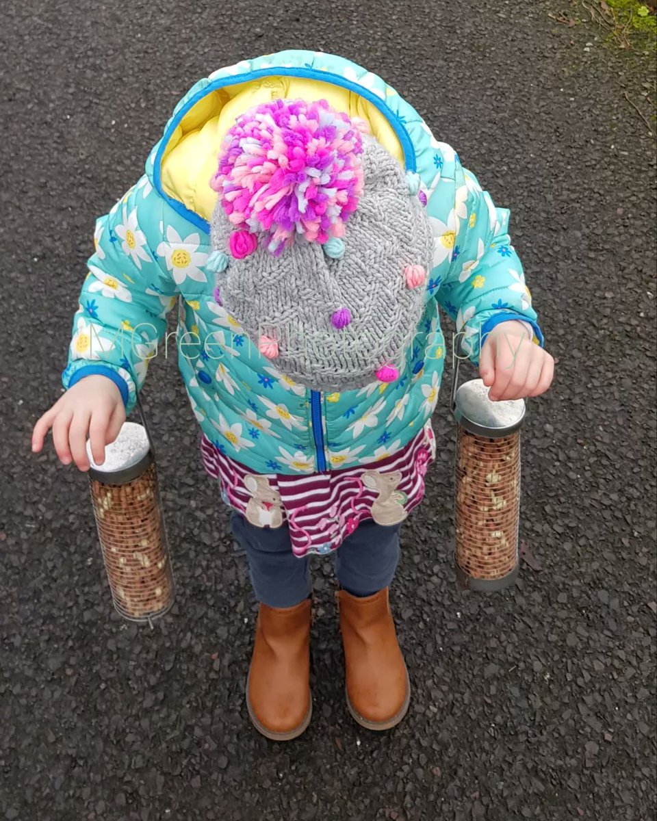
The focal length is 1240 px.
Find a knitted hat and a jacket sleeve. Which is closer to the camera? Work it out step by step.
Knitted hat: pixel (319, 245), depth ≈ 101.3 cm
Jacket sleeve: pixel (122, 296), depth ≈ 124.5 cm
Compare the depths: 101.3 < 124.5
Closer to the camera: knitted hat
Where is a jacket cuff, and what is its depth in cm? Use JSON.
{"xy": [506, 319], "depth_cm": 121.7}
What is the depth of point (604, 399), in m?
1.944
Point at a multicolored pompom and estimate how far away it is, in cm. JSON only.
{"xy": [291, 172], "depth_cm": 97.9}
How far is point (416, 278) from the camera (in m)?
1.049
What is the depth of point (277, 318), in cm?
103.9
